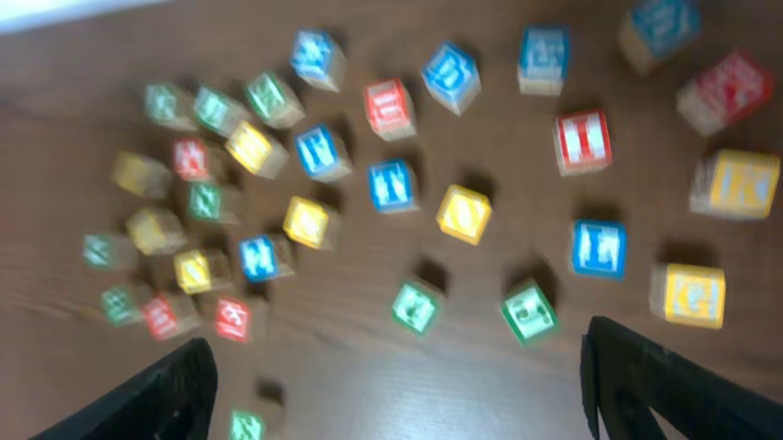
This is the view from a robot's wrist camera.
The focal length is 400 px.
1. Give the lateral move that would center the gripper on the yellow block at x=466, y=209. Use cm.
5.6 to the right
2. Forward distance along the gripper's pointing direction, fingertips to the wooden cube at x=387, y=98 (cm)? Digits only.
24.7
3. Looking at this wrist-camera photo, should the end effector go up or down to be pointed right at the wooden cube at x=387, y=98?
up
4. How far ahead of the fingertips is the yellow block at x=466, y=209, measured along the gripper's pointing direction (cm)? Digits only.
19.1
